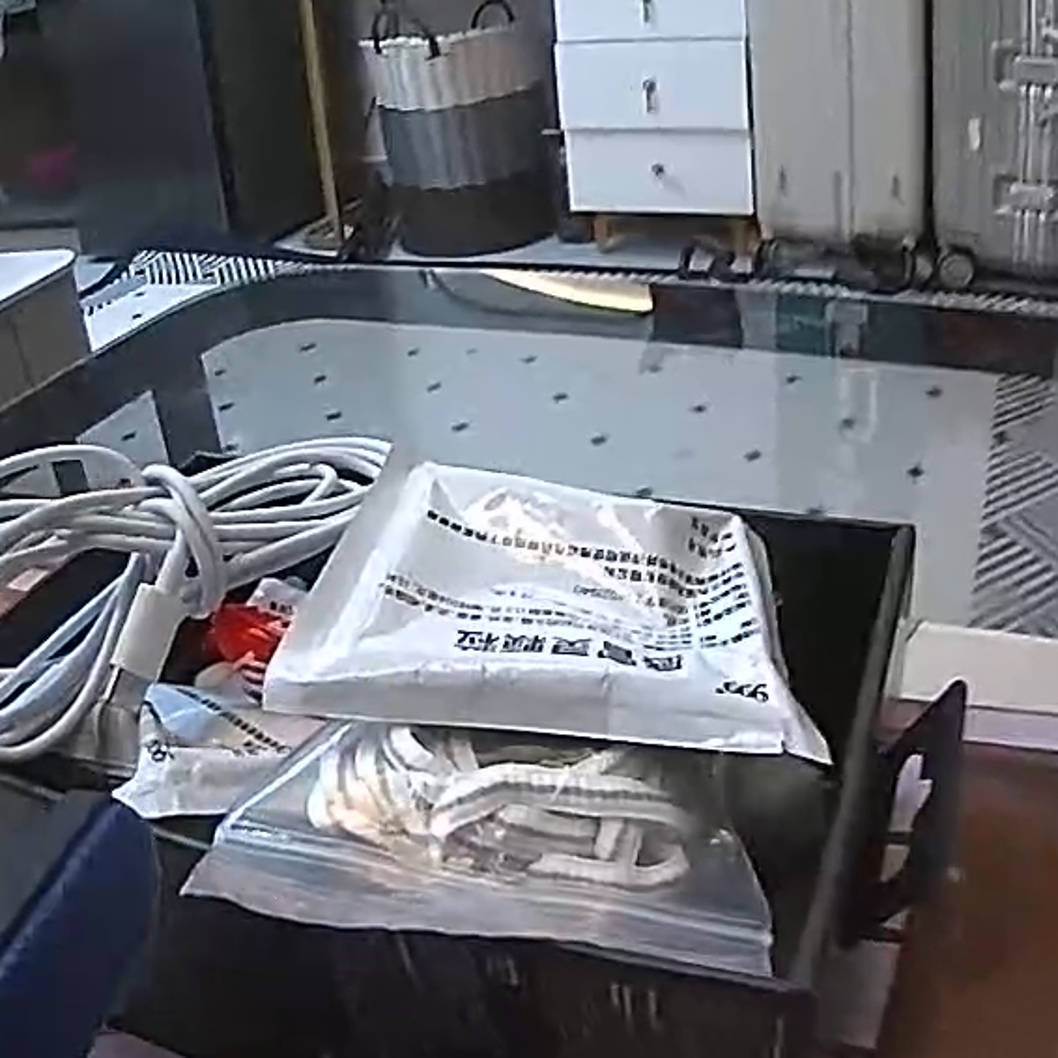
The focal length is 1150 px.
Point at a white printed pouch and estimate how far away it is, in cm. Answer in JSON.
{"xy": [557, 615], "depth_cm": 18.3}
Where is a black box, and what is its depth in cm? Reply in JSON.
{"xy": [501, 989], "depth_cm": 14.7}
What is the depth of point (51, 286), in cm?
108.3
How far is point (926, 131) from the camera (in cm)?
180.3
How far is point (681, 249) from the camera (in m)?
2.028
